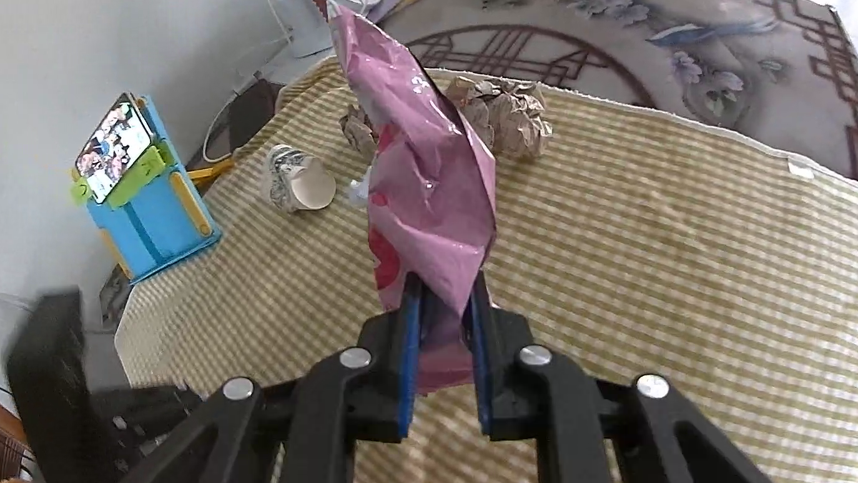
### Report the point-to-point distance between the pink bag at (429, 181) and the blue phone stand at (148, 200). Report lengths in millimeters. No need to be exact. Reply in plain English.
437 mm or so.

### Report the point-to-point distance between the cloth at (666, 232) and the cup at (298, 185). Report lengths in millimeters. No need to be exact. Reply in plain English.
311 mm or so.

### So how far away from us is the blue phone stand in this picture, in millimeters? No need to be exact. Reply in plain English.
It's roughly 364 mm from the lens.

